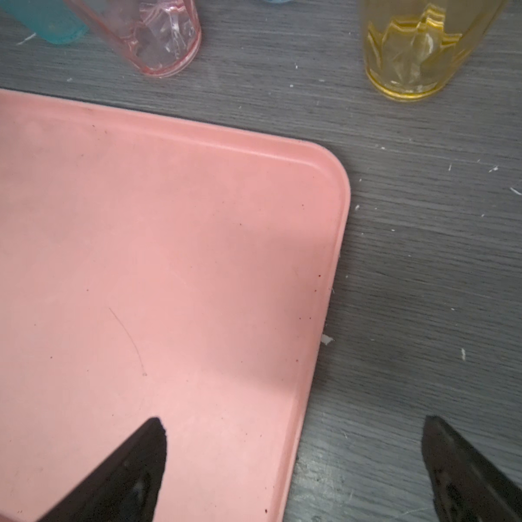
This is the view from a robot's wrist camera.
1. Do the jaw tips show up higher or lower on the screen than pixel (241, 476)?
Higher.
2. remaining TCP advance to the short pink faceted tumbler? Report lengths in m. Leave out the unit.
0.170
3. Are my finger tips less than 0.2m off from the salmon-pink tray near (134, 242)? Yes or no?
Yes.
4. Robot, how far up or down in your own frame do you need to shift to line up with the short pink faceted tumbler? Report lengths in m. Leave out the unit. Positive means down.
-0.129
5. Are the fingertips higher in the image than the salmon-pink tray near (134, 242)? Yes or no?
No.
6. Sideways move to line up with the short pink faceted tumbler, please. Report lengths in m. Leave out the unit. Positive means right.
-0.090
